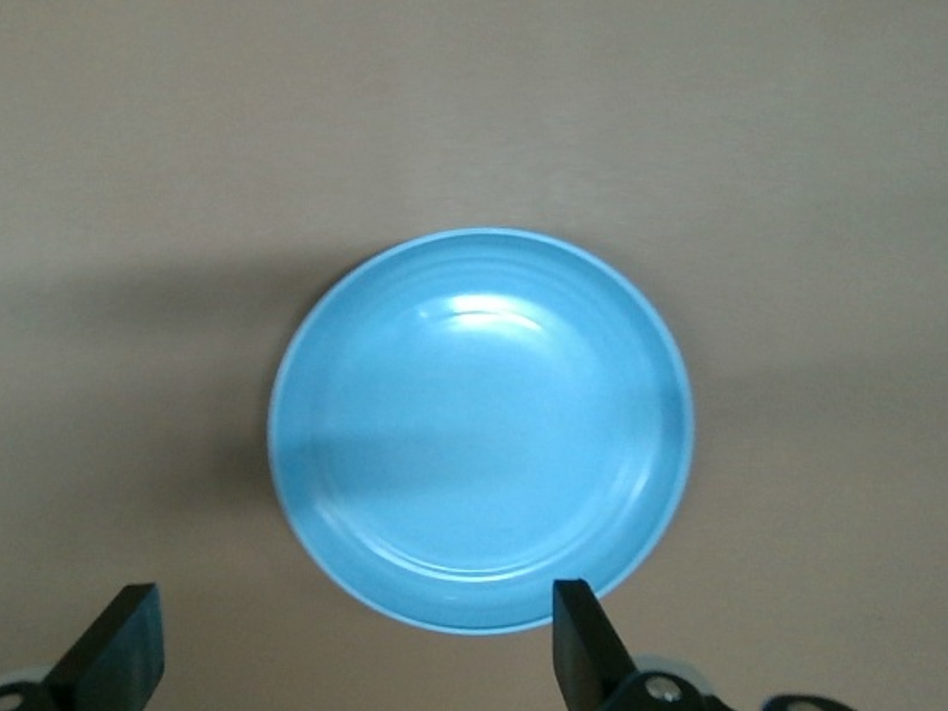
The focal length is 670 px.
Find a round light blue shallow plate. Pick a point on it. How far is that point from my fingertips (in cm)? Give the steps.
Where the fingertips would meet: pixel (358, 590), depth ≈ 16.4 cm
Round light blue shallow plate: pixel (480, 414), depth ≈ 32.8 cm
Ahead = object depth - fingertip depth = 32.8 - 16.4 = 16.4 cm
Right of the fingertips ≈ 4.9 cm
Down from the fingertips ≈ -2.7 cm
Total distance = √(ahead² + right² + down²) = √(16.4² + 4.9² + (-2.7)²) = 17.3 cm
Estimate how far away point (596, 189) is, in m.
0.32
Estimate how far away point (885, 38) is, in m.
0.30
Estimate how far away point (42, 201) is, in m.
0.32
